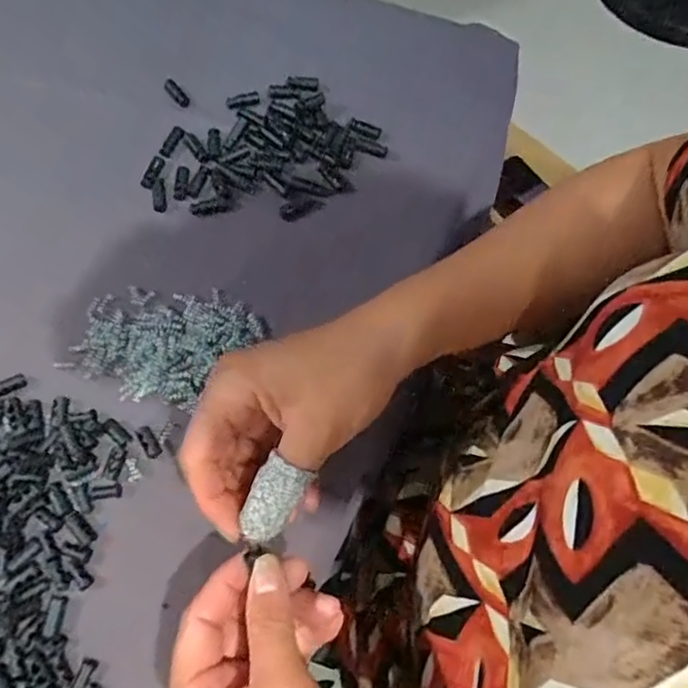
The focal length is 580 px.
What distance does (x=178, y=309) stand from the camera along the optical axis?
0.387 meters

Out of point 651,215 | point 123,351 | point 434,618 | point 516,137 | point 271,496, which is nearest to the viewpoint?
point 271,496

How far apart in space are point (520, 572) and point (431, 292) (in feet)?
0.458

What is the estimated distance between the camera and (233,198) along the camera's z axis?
42.2 cm

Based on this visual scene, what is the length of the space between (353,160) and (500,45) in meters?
0.174

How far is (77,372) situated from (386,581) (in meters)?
0.239

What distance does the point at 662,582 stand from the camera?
0.664ft

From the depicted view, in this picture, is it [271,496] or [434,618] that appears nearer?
[271,496]

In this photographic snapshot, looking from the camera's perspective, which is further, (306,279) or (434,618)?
(306,279)

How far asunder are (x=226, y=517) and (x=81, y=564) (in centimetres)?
11.7

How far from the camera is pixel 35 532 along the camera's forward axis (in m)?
0.335

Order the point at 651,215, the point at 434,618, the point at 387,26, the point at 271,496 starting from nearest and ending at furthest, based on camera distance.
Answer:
the point at 271,496 < the point at 434,618 < the point at 651,215 < the point at 387,26

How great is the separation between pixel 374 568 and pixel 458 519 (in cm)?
10.7

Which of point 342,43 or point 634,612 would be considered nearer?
point 634,612

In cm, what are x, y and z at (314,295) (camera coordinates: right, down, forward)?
(-2.7, -4.5, 53.1)

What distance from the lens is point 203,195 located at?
1.431 feet

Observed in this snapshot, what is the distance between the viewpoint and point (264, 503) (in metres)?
0.271

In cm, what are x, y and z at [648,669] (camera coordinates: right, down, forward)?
(9.9, 10.5, 19.2)

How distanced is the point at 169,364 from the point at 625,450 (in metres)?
0.264

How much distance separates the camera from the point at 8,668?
1.020ft

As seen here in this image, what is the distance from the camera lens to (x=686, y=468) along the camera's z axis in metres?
0.210

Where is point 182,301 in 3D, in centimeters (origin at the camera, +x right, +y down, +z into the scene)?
(-10.8, -2.9, 38.7)

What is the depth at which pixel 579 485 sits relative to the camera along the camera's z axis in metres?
0.238
